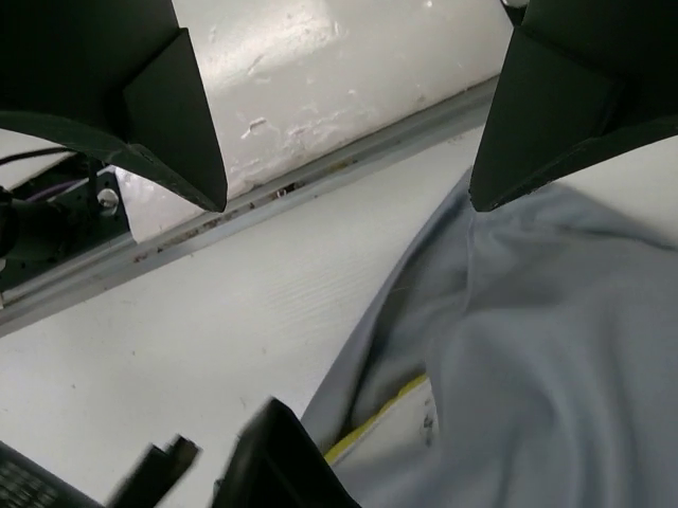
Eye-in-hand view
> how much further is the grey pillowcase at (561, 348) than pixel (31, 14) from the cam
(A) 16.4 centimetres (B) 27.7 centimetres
(A) 16.4 centimetres
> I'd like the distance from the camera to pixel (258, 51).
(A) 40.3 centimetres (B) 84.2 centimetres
(A) 40.3 centimetres
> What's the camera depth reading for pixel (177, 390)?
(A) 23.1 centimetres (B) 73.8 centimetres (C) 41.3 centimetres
(C) 41.3 centimetres
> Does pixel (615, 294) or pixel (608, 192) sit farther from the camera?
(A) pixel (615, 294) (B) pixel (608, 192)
(B) pixel (608, 192)
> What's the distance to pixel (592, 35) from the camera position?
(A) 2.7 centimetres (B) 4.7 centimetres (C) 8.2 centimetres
(C) 8.2 centimetres
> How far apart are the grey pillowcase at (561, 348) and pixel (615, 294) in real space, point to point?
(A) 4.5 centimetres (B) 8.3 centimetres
(A) 4.5 centimetres
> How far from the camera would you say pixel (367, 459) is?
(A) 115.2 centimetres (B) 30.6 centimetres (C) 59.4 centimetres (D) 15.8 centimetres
(B) 30.6 centimetres
